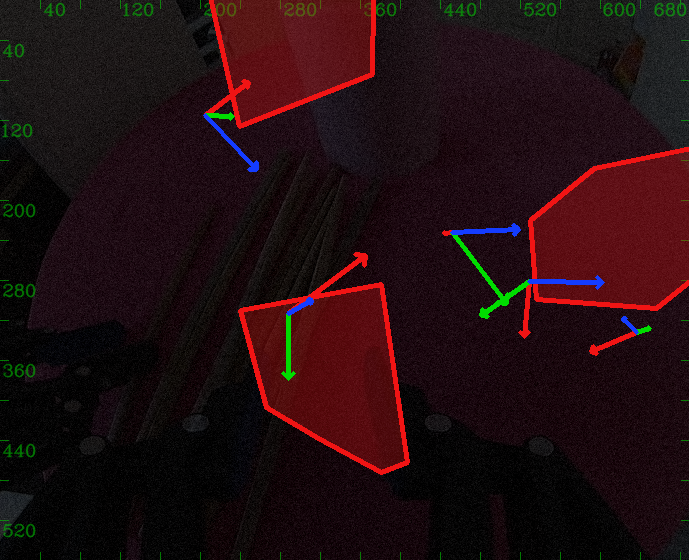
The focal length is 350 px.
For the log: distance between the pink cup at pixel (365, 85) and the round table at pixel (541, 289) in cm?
~13.1 centimetres

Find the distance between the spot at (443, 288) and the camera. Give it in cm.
~16.4 centimetres

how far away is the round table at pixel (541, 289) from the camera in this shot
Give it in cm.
~15.4 centimetres

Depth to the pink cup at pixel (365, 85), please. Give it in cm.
~15.0 centimetres

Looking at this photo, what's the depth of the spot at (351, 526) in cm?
~11.7 centimetres

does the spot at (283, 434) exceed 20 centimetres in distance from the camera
No

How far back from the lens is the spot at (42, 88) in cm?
~24.6 centimetres

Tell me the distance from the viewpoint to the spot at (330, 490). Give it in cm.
~12.7 centimetres

